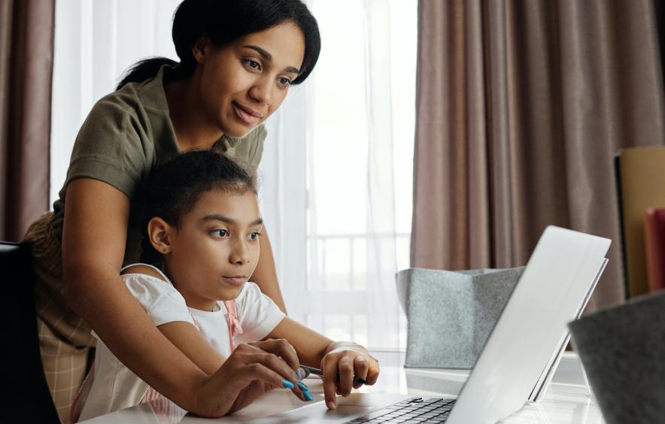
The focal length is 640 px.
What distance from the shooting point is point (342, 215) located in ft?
7.88

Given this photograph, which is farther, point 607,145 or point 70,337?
point 607,145

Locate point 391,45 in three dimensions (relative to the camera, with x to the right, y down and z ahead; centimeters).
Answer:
(22, -62, 238)

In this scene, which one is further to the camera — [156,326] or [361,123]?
[361,123]

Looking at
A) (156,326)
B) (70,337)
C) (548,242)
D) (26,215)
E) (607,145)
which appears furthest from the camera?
(26,215)

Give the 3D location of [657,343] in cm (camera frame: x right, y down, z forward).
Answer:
(14, 6, 27)

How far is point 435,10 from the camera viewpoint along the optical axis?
7.47 ft

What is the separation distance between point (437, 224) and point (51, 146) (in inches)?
64.2

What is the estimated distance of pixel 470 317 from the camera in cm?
117

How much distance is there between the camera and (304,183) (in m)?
2.42

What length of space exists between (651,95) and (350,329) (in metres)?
1.30

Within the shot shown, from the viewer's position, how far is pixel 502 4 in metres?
2.21

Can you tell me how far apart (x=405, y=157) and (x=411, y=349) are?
51.6 inches

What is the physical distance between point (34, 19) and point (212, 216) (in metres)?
2.17

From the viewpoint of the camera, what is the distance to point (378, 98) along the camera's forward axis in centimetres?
235

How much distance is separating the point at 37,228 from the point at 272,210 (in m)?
1.40

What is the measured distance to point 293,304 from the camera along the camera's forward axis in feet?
7.91

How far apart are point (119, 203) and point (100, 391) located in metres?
0.24

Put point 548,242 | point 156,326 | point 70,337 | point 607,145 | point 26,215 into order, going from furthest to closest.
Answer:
point 26,215 > point 607,145 > point 70,337 > point 156,326 > point 548,242

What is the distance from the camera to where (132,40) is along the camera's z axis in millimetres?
2652

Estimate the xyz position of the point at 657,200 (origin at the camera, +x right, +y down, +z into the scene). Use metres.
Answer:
(0.17, -0.01, 0.32)

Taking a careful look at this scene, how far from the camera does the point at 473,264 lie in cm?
217
